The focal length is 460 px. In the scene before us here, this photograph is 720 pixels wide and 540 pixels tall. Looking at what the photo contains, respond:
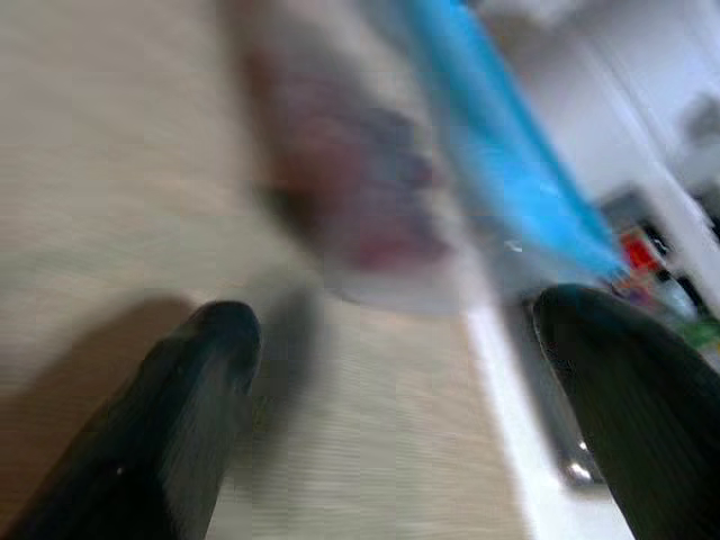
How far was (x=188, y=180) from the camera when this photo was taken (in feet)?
0.458

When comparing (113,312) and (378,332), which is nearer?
(113,312)

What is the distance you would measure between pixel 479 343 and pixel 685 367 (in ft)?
0.606

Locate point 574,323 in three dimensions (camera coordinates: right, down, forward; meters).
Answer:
(0.040, 0.010, 0.085)

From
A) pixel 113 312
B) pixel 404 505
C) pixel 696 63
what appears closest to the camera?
pixel 113 312

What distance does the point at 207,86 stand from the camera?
17.3 cm

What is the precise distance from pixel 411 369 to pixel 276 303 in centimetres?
6.7

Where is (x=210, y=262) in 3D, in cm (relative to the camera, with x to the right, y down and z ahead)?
(-4.2, -0.2, 12.9)

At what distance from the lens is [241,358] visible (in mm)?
86

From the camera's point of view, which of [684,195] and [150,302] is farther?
[684,195]

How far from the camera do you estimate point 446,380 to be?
0.645 ft

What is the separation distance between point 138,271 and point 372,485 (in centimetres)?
8.8

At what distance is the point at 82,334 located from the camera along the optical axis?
0.307ft

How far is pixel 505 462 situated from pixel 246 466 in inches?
5.37

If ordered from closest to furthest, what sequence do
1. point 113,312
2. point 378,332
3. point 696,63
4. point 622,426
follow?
point 622,426 → point 113,312 → point 378,332 → point 696,63

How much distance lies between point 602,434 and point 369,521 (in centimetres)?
7.4

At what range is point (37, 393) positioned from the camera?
83 mm

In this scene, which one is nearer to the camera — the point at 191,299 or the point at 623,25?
the point at 191,299

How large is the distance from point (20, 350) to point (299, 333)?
0.073 m

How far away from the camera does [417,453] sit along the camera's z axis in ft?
0.515

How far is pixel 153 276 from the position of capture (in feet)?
0.368

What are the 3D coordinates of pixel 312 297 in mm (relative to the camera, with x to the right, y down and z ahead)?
(-17, 9, 155)

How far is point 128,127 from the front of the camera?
13.3cm
